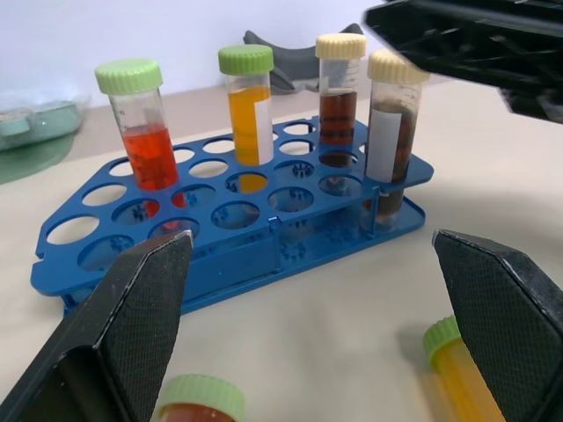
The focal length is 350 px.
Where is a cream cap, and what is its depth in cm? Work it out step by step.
Position in the image: (332, 46)
Endpoints: (316, 46), (365, 46)
Size in pixels = 365 - 316 = 49 px
Physical size ≈ 3.3 cm
Depth = focal length · physical size / size in pixels = 350 · 3.3 / 49 = 23.6 cm
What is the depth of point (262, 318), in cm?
19.4
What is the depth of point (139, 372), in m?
0.066
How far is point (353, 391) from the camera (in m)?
0.155
